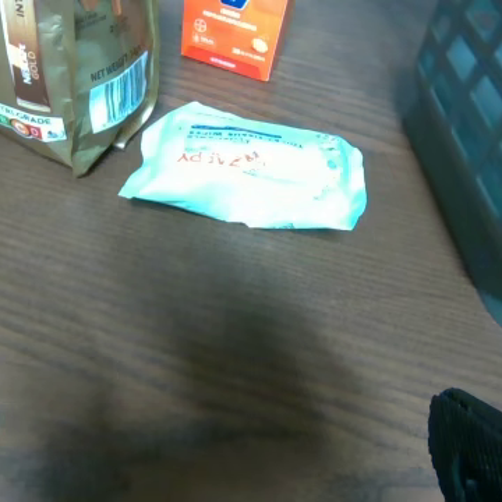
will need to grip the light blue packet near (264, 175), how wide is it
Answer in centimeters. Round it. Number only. 6
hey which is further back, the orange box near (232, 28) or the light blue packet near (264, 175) orange box
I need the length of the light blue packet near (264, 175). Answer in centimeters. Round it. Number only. 13
